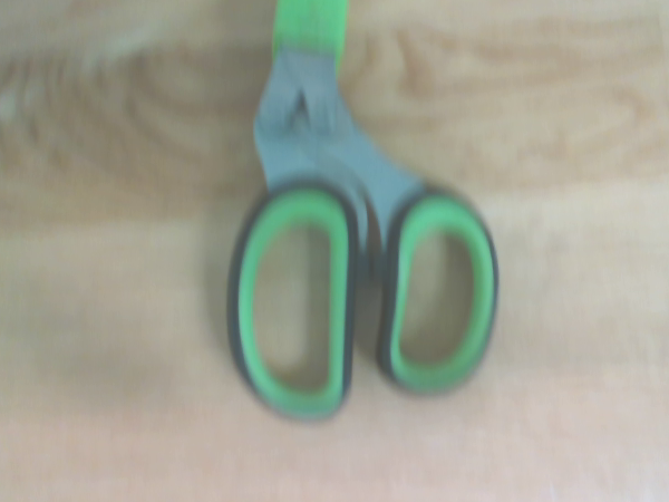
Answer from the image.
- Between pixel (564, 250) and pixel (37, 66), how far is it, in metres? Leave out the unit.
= 0.168
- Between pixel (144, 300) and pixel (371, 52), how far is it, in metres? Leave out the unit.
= 0.102
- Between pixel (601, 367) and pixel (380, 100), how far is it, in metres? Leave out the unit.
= 0.104
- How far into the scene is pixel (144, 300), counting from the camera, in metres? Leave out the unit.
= 0.201
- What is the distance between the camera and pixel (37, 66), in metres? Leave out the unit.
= 0.206
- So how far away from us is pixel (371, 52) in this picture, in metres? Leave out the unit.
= 0.209
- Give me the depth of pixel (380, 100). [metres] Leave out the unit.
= 0.207
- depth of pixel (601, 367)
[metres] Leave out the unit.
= 0.201
